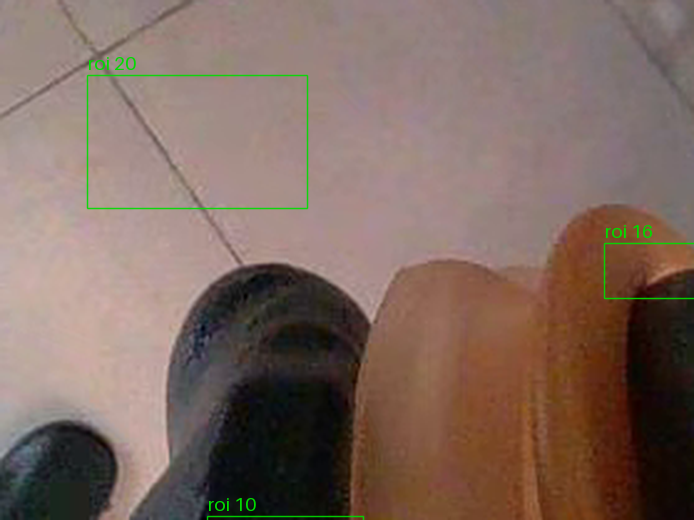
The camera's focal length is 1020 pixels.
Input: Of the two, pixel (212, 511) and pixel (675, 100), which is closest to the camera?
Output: Going with pixel (212, 511).
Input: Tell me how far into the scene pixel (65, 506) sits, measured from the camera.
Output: 59.6 cm.
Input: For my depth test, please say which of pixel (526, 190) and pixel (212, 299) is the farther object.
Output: pixel (526, 190)
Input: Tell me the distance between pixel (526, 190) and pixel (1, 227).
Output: About 36.1 cm apart.
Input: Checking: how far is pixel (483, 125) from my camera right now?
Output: 72.7 cm or so.
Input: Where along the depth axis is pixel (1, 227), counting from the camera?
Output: About 62.4 cm.
